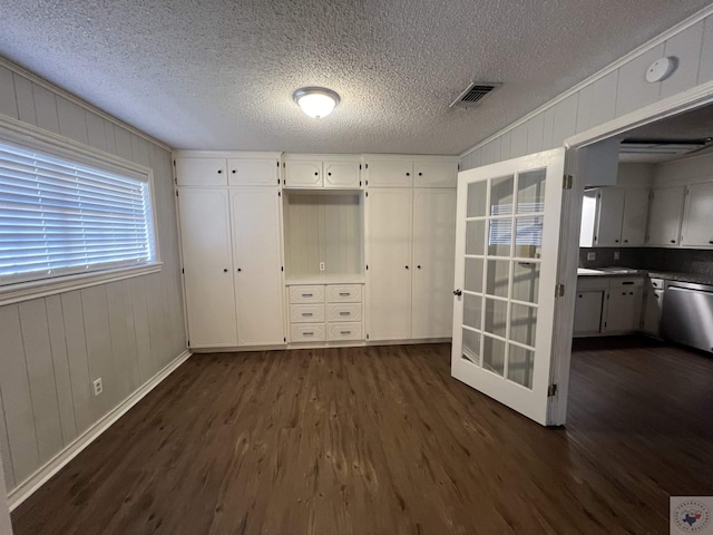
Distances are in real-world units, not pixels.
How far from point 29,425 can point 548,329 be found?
333cm

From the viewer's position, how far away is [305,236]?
3900 millimetres

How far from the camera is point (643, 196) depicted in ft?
12.8

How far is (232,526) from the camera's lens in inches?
53.9

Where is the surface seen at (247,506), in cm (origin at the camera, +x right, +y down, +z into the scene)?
(-58, 128, 147)

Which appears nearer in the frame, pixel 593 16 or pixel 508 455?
pixel 593 16

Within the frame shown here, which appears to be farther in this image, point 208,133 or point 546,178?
point 208,133

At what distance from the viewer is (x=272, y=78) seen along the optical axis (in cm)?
172

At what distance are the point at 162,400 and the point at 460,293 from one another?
9.46 ft

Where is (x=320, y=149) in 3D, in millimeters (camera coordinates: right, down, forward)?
(-420, -1362, 3195)

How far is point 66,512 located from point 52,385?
713 mm

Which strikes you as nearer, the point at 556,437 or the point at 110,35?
the point at 110,35

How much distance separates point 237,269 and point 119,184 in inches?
52.7

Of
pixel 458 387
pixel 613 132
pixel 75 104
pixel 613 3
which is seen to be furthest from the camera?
pixel 458 387

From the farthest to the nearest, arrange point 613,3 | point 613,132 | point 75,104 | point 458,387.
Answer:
1. point 458,387
2. point 75,104
3. point 613,132
4. point 613,3

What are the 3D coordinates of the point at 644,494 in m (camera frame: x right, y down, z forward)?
(1.58, 1.24, 1.51)

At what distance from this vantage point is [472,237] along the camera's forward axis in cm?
261

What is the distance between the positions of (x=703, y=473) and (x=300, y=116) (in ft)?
11.8

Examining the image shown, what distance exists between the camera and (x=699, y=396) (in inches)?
94.6

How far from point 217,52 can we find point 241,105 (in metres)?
0.61

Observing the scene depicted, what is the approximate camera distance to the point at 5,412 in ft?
4.78

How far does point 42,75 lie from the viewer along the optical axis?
1.65 m

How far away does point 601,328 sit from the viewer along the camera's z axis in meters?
3.78
